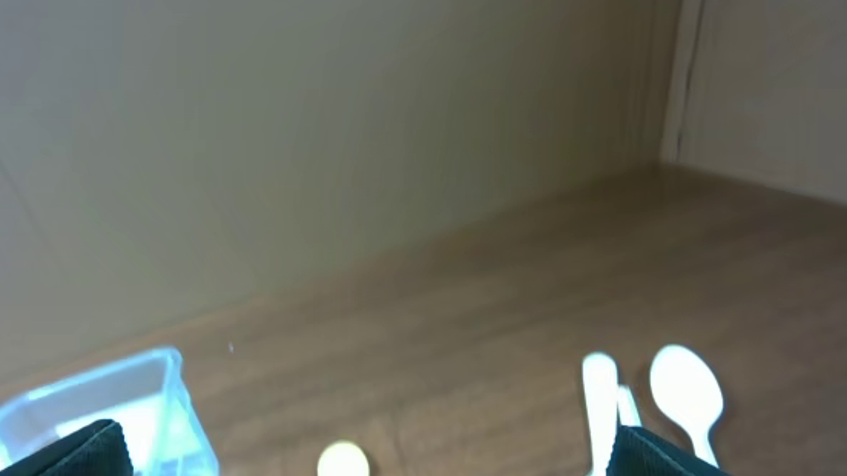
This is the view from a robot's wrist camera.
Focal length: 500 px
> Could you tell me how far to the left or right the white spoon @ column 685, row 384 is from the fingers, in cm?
right: 20.7 cm
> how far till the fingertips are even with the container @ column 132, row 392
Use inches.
8.1 in
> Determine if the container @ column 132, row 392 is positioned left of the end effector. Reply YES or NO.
YES
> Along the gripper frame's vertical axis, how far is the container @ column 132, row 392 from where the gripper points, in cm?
down: 15.3 cm
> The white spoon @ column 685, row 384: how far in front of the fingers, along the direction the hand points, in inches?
7.6 in
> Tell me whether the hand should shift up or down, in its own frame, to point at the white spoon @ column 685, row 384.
down
